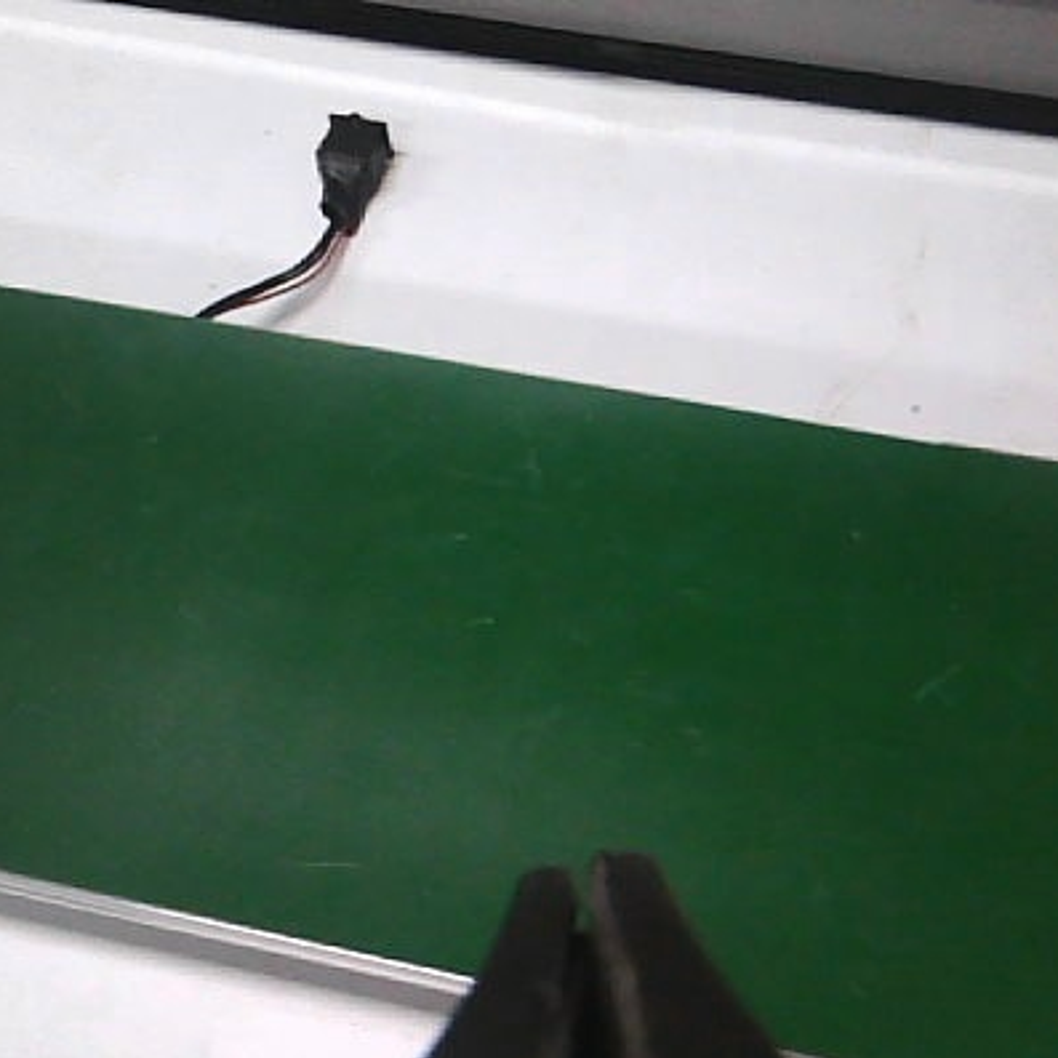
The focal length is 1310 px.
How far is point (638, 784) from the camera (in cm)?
28.7
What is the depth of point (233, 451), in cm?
32.7
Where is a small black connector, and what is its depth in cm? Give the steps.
Location: (355, 153)
Edges: (328, 218), (369, 120)
Size in the image = sqrt((369 - 328)^2 + (218 - 120)^2) = 106 px
True size: about 3.7 cm
Depth = focal length * true size / size in the image = 1310 * 3.7 / 106 = 45.7 cm
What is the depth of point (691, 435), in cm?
32.2
